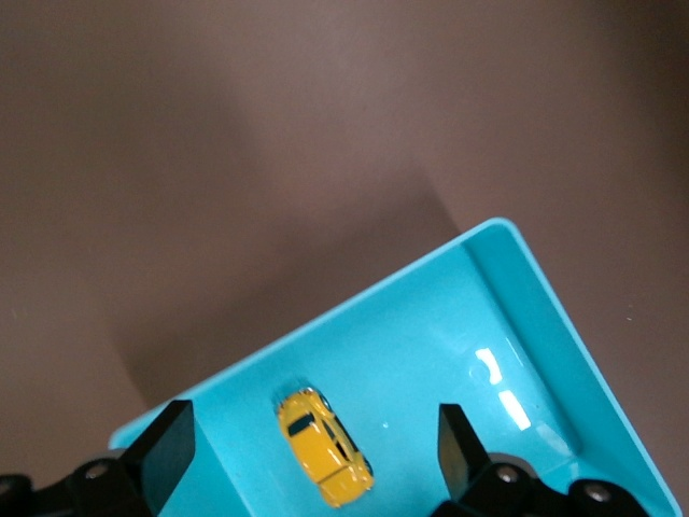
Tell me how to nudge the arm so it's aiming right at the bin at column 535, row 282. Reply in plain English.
0.141 metres to the right and 0.030 metres up in the tool frame.

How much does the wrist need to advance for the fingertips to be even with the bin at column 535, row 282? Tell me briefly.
Around 0.123 metres to go.

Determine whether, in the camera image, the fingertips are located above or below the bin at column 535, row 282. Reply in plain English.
In the camera image, the fingertips are below the bin at column 535, row 282.

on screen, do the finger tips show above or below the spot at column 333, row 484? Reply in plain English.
In the camera image, the finger tips are above the spot at column 333, row 484.

